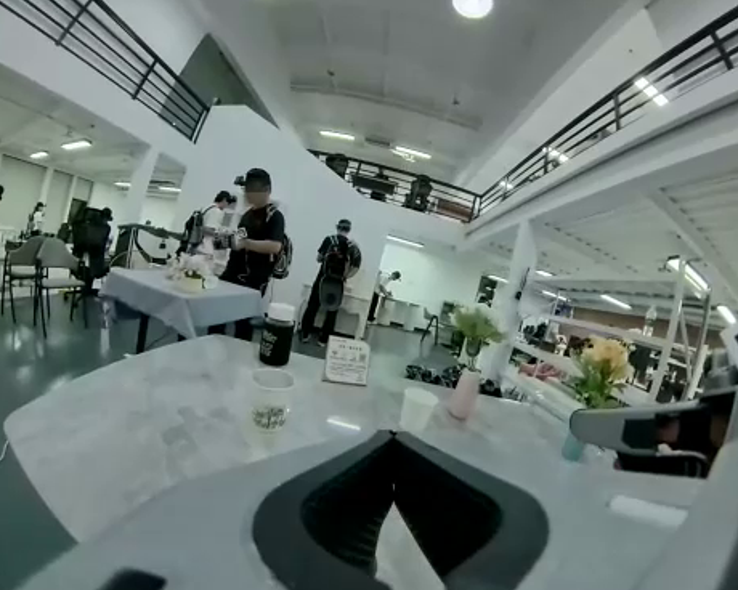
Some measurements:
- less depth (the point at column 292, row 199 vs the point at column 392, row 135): point at column 292, row 199
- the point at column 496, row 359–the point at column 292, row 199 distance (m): 3.83
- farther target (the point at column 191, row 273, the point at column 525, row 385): point at column 525, row 385
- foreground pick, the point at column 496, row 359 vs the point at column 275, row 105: point at column 496, row 359
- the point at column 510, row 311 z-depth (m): 2.87
